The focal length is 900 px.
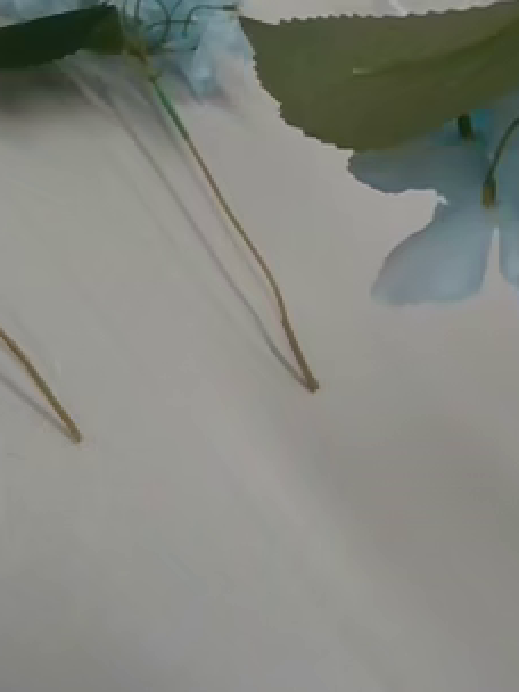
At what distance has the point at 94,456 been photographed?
14.43 inches

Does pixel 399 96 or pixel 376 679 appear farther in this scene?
pixel 376 679

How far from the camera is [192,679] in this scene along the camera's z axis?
0.332 m

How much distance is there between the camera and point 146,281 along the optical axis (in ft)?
1.449

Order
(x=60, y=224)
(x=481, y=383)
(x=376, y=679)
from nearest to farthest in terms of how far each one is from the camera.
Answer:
(x=376, y=679) → (x=60, y=224) → (x=481, y=383)

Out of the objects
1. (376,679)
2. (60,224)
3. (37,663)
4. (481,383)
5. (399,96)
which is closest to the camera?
(399,96)

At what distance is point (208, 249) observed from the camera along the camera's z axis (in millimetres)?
480

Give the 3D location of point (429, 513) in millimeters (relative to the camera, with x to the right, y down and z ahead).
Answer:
(84, 81, 445)

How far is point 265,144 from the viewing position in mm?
574

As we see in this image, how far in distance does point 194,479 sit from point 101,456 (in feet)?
0.136

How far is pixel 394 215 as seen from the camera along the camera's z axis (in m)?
0.604

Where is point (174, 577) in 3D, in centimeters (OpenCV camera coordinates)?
(-3.2, 8.7, 35.3)

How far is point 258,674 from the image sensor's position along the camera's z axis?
34.7 centimetres

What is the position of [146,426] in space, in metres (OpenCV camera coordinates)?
(-0.047, 0.033, 0.389)

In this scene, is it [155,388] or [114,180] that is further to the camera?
[114,180]

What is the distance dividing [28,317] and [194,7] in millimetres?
238

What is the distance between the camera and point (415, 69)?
9.05 inches

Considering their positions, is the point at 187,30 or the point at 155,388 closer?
the point at 155,388

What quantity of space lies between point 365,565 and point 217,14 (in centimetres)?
32.4

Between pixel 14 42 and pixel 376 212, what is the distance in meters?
0.261

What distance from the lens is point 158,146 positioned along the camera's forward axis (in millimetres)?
512

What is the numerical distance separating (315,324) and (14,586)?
0.225 metres

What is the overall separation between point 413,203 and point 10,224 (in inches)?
12.19
